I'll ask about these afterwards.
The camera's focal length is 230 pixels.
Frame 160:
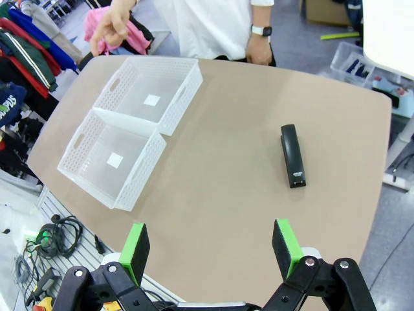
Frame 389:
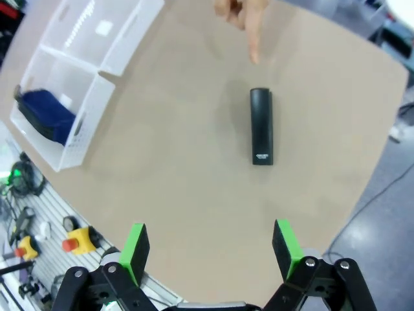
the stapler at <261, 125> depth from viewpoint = 0.324 metres
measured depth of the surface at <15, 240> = 0.730 metres
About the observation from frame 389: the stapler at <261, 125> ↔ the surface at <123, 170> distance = 0.277 metres
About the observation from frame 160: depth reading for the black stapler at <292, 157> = 0.420 metres
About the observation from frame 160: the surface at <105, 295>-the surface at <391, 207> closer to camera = the surface at <105, 295>
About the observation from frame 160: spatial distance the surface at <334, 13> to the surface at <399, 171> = 1.489 metres
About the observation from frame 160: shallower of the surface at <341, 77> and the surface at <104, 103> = the surface at <104, 103>
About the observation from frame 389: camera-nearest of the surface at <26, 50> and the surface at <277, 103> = the surface at <277, 103>
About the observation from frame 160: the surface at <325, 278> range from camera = 0.084 metres
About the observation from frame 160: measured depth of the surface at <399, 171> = 1.140 metres
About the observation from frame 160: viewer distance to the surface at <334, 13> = 1.619 metres
